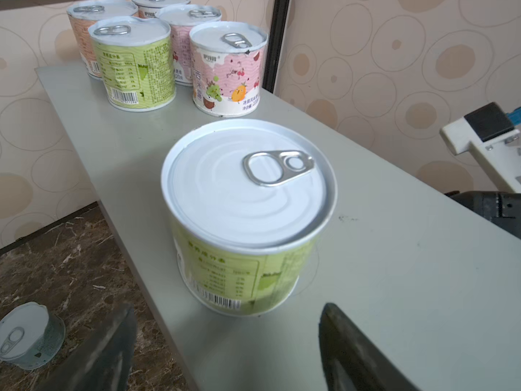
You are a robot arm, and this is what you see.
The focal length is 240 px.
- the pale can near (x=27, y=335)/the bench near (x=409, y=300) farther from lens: the pale can
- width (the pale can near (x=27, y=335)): 9.7 cm
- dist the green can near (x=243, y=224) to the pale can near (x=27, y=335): 45.7 cm
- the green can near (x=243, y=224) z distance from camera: 9.1 cm
